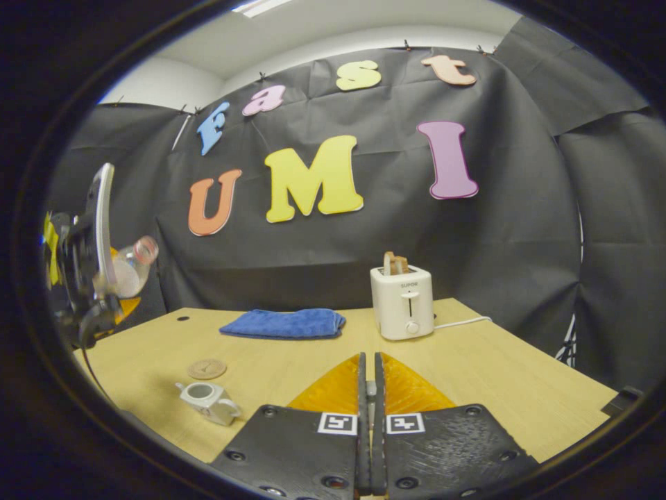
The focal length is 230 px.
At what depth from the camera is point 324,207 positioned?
755 millimetres

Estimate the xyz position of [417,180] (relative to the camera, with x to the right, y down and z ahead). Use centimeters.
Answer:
(25.7, -25.0, 63.0)

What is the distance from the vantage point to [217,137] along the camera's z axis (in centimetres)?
94.0

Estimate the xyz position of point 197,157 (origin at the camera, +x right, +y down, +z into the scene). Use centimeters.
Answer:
(-79.6, -58.2, 97.8)

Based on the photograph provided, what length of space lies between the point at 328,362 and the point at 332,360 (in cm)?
1.1

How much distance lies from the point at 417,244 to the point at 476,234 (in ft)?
0.661

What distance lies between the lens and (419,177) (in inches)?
24.67

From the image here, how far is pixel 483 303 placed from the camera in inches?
23.30

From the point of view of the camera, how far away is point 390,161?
66.7cm

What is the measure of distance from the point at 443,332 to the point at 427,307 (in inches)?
3.91

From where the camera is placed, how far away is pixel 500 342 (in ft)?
1.084

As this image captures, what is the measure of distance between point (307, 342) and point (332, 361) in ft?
0.422

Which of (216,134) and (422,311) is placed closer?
(422,311)

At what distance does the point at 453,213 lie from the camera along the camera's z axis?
23.95 inches

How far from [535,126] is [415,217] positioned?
0.653m

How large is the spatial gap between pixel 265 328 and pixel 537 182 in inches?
39.27

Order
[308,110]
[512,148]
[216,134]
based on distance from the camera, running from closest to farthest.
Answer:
[512,148], [308,110], [216,134]

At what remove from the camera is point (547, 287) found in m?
0.460

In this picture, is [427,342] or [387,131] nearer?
[427,342]

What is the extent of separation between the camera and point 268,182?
827 mm

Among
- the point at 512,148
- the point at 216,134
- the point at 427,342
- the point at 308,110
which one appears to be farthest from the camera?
the point at 216,134

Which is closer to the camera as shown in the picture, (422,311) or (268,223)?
(422,311)

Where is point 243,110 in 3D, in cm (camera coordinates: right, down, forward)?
(-52.1, -82.9, 89.3)
